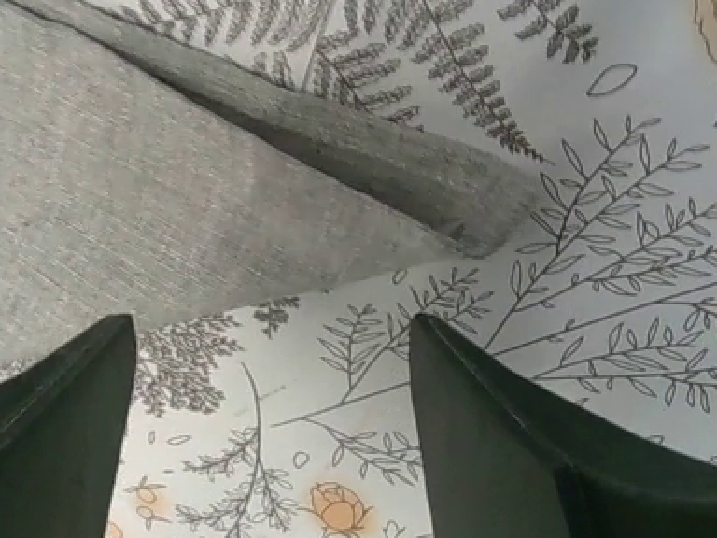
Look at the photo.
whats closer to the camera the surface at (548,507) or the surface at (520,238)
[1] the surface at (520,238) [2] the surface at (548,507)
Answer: 2
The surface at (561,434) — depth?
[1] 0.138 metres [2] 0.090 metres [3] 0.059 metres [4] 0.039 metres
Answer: 2
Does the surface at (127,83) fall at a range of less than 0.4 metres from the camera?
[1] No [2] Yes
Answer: 2
